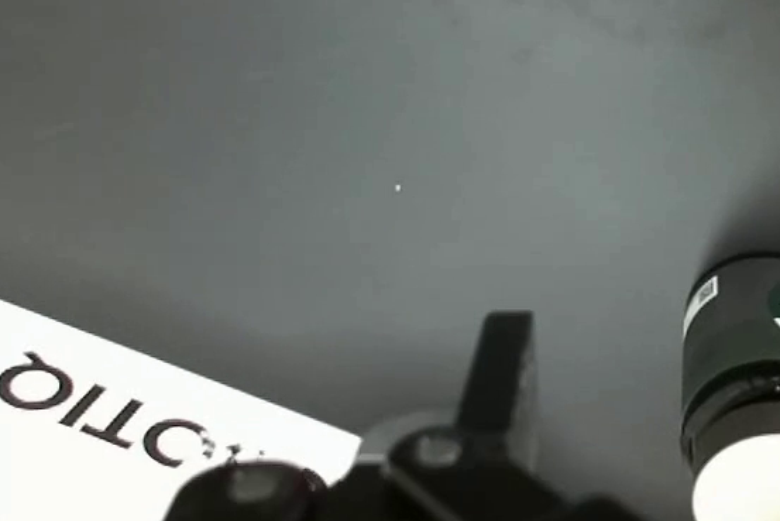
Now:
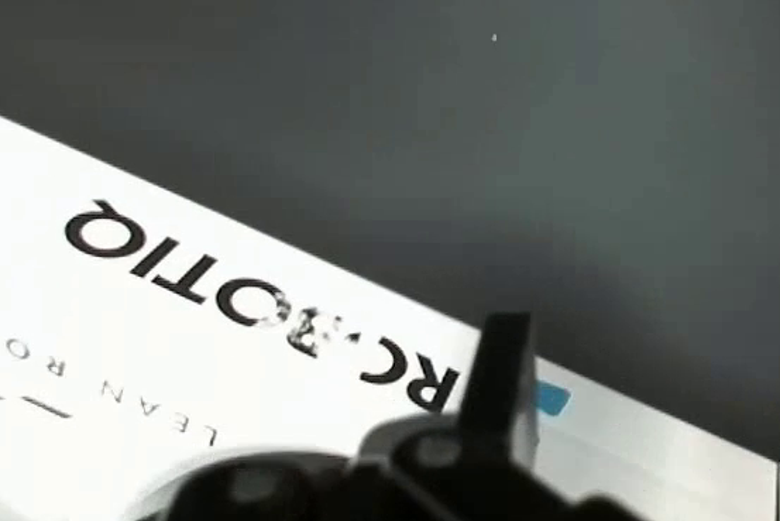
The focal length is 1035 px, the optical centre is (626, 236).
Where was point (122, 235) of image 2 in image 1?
[50, 385]
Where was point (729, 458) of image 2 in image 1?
out of view
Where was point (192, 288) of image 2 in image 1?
[119, 434]
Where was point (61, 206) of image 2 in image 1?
out of view
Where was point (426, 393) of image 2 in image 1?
hidden
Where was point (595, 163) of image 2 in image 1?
[500, 295]
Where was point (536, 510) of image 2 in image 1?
on the gripper
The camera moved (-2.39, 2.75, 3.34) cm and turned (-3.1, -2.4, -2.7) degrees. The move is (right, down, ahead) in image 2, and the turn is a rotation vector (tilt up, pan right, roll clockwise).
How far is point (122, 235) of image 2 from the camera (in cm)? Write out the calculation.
Same point in image 1: (50, 385)
Lens distortion: small
Corrected for the turn = (50, 385) rotated by (3.1, 2.4, 2.7) degrees = (104, 300)
Parallax in y = 300 − 235 = 65 px
Pixels from centre = 300 − 236 = 64 px
Depth = (focal length × move down − pixels from centre × move ahead) ÷ parallax = (1035 × 2.75 − 64 × 3.34) ÷ 65 = (2846.25 − 213.76) ÷ 65 = 2632.49 ÷ 65 = 40.5 cm
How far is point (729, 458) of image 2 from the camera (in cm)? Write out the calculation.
Same point in image 1: out of view, so can't triangulate
Estimated depth ≈ 46.4 cm
